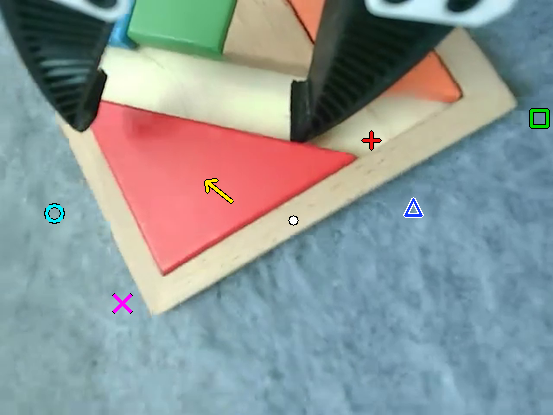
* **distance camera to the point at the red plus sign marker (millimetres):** 124
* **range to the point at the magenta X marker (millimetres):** 148
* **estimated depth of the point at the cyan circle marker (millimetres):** 158
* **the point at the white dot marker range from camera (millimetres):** 127
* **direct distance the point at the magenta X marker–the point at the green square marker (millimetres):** 153
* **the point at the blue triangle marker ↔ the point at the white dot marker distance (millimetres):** 38
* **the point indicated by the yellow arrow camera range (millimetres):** 134
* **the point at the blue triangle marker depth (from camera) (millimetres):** 124
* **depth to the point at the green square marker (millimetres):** 116
